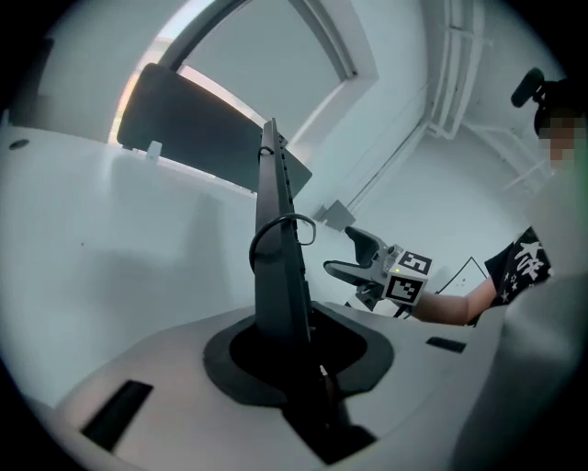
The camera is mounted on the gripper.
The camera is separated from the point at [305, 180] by 726 millimetres.
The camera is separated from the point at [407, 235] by 1497 millimetres.
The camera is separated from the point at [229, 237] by 299 millimetres.
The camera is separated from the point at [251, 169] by 503 millimetres.
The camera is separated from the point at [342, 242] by 1217 millimetres.
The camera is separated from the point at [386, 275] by 207 millimetres.
